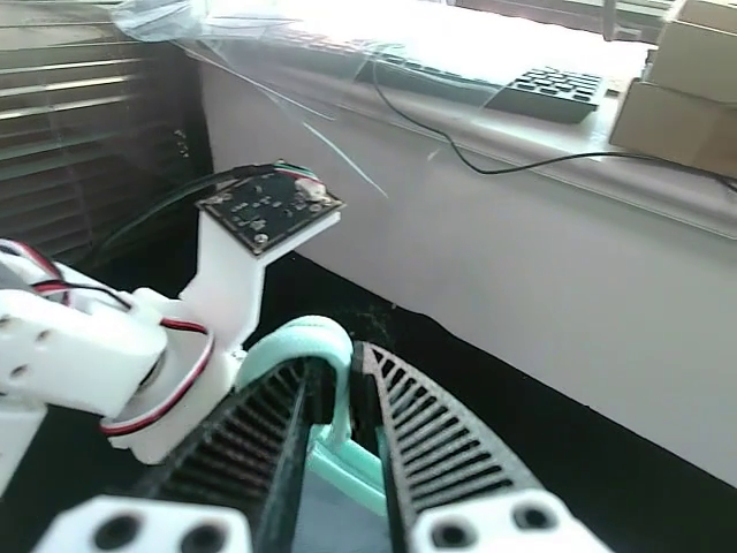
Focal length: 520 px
the keyboard at (x=554, y=92) range from camera ... 0.429 m
the spot at pixel (x=323, y=510) observed depth ... 0.441 m
the spot at pixel (x=468, y=441) distance from lens ... 0.096 m
depth reading for the spot at pixel (x=506, y=394) ... 0.559 m
far object the spot at pixel (x=209, y=46) vs the spot at pixel (x=217, y=474) ... the spot at pixel (x=209, y=46)
viewer distance to the spot at pixel (x=192, y=84) ... 0.666 m
